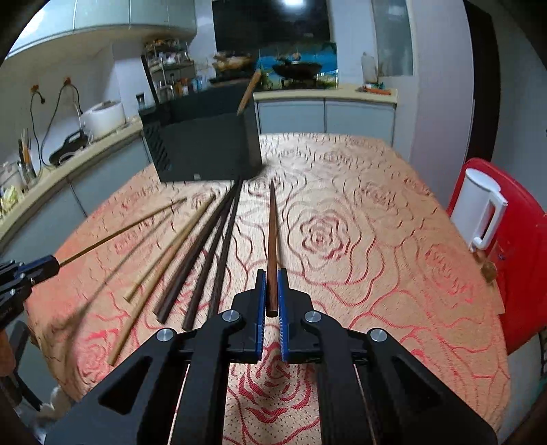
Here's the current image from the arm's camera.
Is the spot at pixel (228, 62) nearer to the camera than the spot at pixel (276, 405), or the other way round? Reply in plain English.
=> The spot at pixel (276, 405) is nearer.
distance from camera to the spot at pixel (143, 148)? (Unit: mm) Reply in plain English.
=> That's 833 millimeters.
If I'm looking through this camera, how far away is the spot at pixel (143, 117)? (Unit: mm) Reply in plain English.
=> It's about 305 millimeters away.
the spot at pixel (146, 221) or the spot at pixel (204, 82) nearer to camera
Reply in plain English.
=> The spot at pixel (146, 221), it seems.
